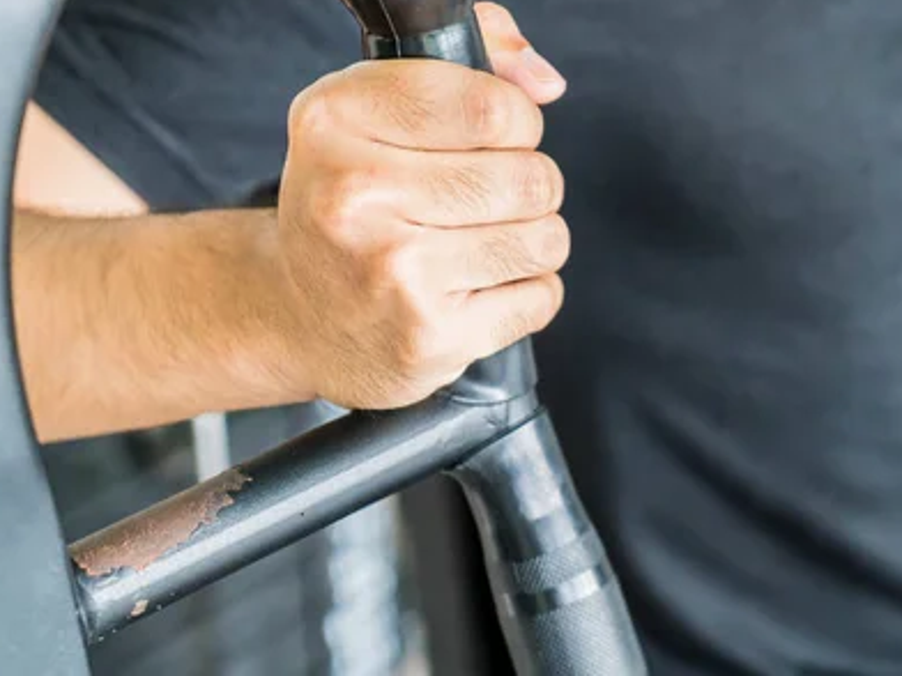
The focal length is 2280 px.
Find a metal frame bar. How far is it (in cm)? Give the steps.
Pixel: (277, 504)
Endpoints: (79, 592), (530, 394)
Apparent span = √((530 - 79)² + (592 - 394)²) = 493 px
Actual span ≈ 14.4 cm
Distance from the camera = focal length × actual span / apparent span = 2280 × 14.4 / 493 = 66.6 cm
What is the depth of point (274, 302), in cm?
75.4
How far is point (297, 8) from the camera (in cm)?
87.1
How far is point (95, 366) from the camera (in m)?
0.812
